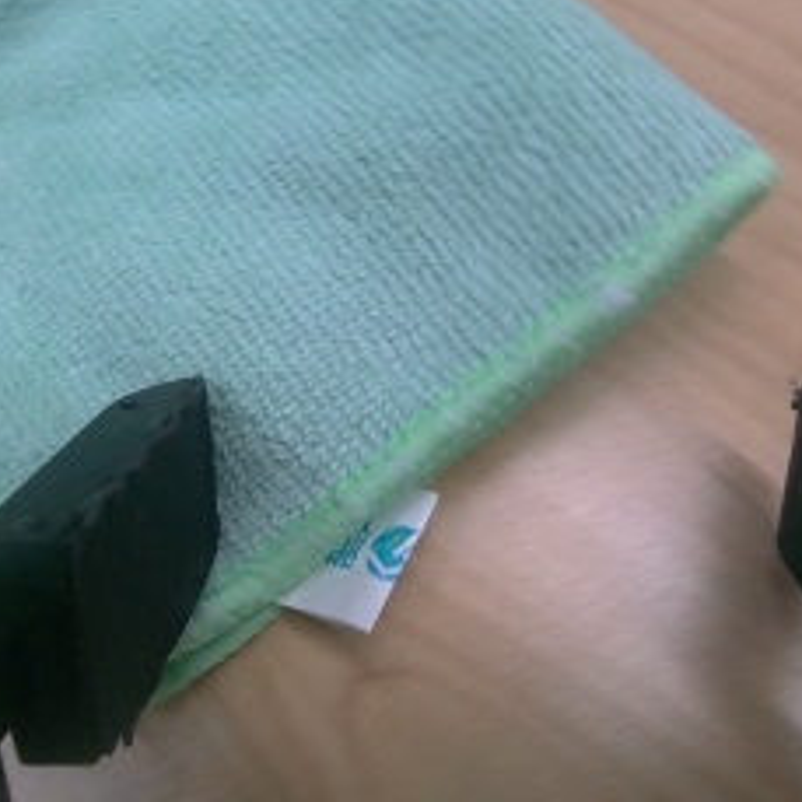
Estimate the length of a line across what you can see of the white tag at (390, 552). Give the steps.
Actual size ≈ 2.0 cm
Opposite edges: (320, 619), (430, 516)
Size in the image = √((430 - 320)² + (619 - 516)²) = 151 px
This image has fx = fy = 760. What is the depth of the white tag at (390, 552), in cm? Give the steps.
Distance from the camera = focal length · actual size / size in the image = 760 · 2.0 / 151 = 10.1 cm
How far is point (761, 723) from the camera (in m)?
0.10
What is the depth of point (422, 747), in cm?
9.5
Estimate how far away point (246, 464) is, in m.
0.09
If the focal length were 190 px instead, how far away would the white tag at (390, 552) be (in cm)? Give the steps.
Distance from the camera = focal length · actual size / size in the image = 190 · 2.0 / 151 = 2.5 cm
